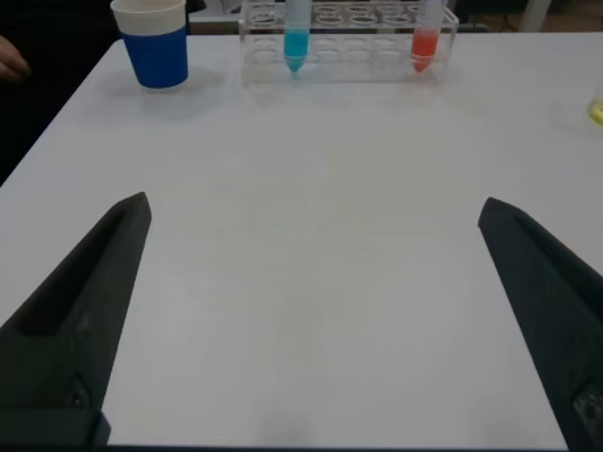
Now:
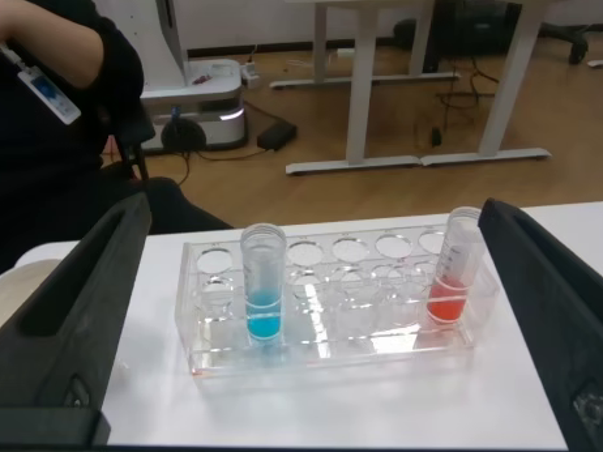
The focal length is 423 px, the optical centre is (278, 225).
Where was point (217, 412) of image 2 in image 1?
[261, 100]
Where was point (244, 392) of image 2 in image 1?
[279, 94]
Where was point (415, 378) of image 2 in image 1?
[397, 95]
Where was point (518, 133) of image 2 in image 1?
hidden
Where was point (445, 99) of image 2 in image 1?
hidden
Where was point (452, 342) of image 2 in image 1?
[426, 83]
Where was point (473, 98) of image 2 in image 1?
hidden
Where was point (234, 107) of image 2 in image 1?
hidden
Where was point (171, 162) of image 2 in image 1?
hidden
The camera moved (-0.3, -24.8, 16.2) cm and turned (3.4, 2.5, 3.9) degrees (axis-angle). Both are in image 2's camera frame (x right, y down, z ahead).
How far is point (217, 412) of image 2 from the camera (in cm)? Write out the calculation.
Same point in image 1: (261, 100)
Lens distortion: small
Without the rotation = (261, 100) rotated by (-3.4, -2.5, -3.9) degrees = (235, 129)
Disparity in y = 129 - 412 = -283 px
Pixels from centre = 129 - 225 = -96 px
Depth = (focal length * move down - pixels from centre * move ahead) / disparity = (423 * (-24.8) - (-96) * 16.2) / (-283) = (-10490.4 - (-1555.2)) / (-283) = -8935.2 / (-283) = 31.6 cm
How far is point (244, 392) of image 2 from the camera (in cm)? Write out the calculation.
Same point in image 1: (279, 94)
Lens distortion: small
Without the rotation = (279, 94) rotated by (-3.4, -2.5, -3.9) degrees = (253, 122)
Disparity in y = 122 - 392 = -270 px
Pixels from centre = 122 - 225 = -103 px
Depth = (focal length * move down - pixels from centre * move ahead) / disparity = (423 * (-24.8) - (-103) * 16.2) / (-270) = (-10490.4 - (-1668.6)) / (-270) = -8821.8 / (-270) = 32.7 cm
